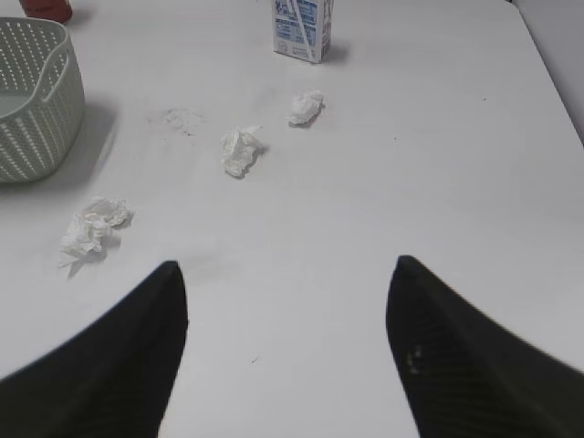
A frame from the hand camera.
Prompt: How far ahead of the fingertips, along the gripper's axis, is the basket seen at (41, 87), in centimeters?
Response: Approx. 27.1 centimetres

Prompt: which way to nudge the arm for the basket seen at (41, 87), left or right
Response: Left

